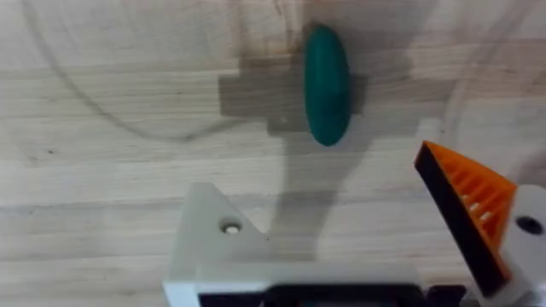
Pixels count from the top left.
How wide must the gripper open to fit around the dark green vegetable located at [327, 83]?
3.3cm

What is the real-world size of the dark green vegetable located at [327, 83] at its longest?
8.6cm

